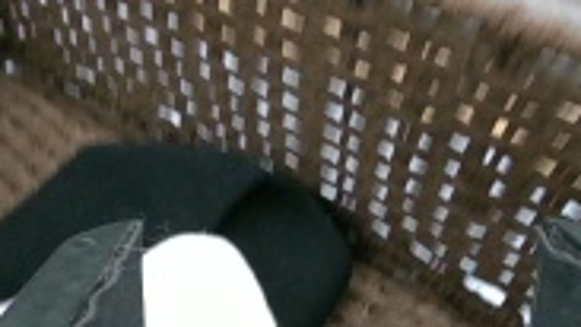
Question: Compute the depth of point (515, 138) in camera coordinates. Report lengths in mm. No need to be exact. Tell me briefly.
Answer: Looking through the camera, point (515, 138) is about 201 millimetres away.

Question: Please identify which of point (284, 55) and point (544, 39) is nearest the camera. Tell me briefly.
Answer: Of point (284, 55) and point (544, 39), nearest the camera position is point (544, 39).

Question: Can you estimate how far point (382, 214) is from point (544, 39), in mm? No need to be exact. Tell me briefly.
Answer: Taking depth into account, point (544, 39) and point (382, 214) are 100 millimetres apart.

